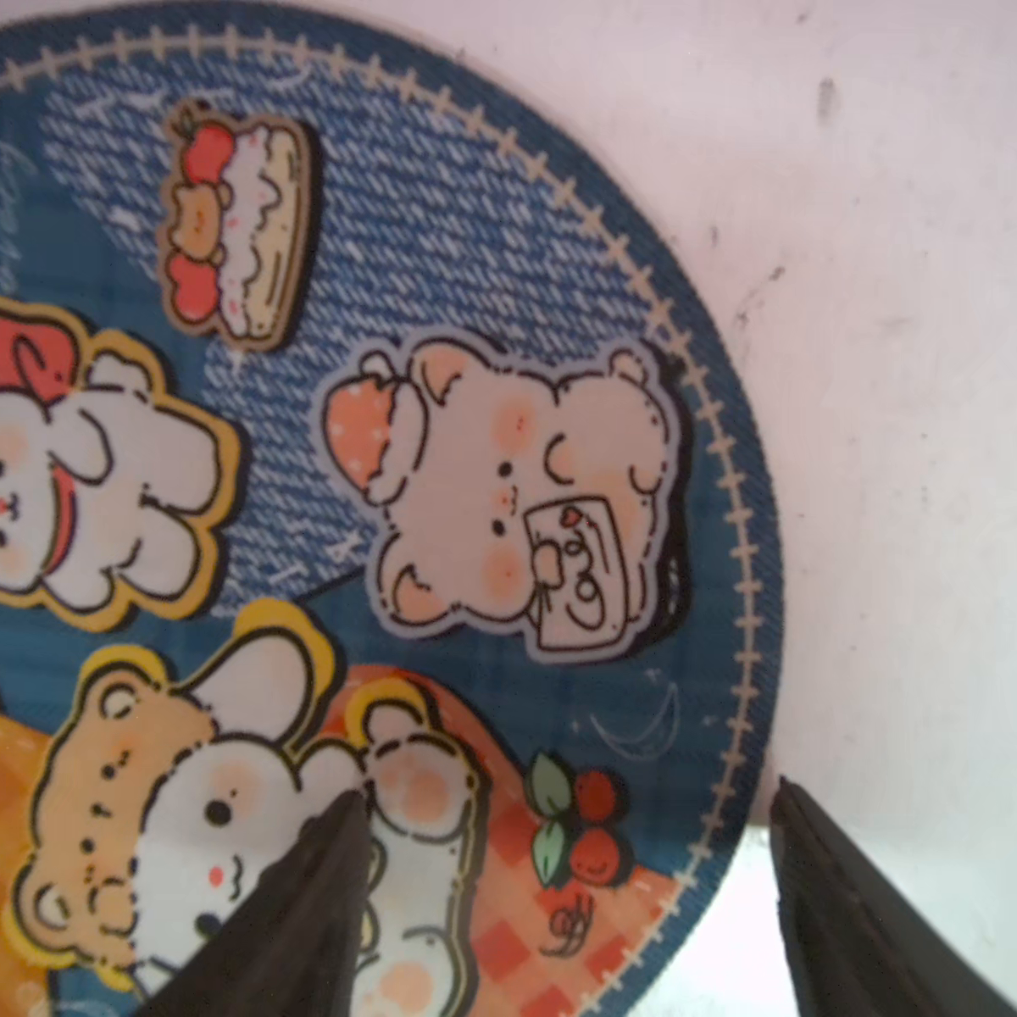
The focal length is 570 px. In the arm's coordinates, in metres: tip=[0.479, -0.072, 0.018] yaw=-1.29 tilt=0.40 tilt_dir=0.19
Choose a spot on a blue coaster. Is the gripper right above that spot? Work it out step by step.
Blue coaster: at (278, 529)
Going straight down, the gripper lands at: (562, 808)
Gap right in the image ≈ -0.046 m
Gap up in the image ≈ 0.046 m
Image right, in the arm's axes = (cos(yaw), sin(yaw)) = (cos(-1.29), sin(-1.29)) = (0.277, -0.961)
Image up, in the arm's axes = (-sin(yaw), cos(yaw)) = (0.961, 0.277)
Move = gap right × image right + gap up × image up = -0.046 × (0.277, -0.961) + 0.046 × (0.961, 0.277) = (0.031, 0.057) m
Target = tip + move = (0.479, -0.072) + (0.031, 0.057) = (0.510, -0.015) m
Distance to move = √(0.031² + 0.057²) = 0.065 m
Lined up (within 0.02 m)? 0.065 ≥ 0.02, so no
